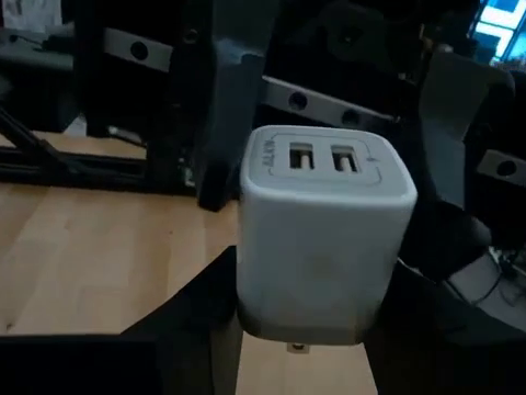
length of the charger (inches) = 1.9
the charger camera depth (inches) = 2.6
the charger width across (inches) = 1.2
